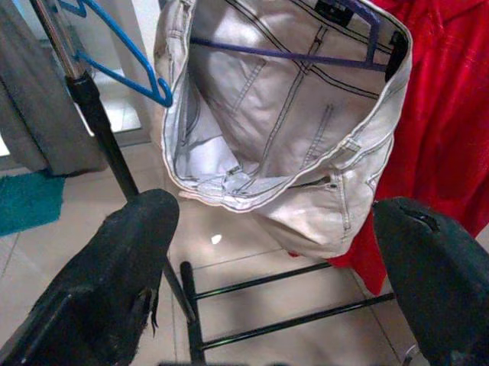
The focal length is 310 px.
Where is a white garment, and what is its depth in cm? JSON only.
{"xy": [283, 139], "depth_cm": 44.0}
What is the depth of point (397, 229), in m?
0.086
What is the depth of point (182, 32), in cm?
33.6
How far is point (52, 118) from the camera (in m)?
1.035
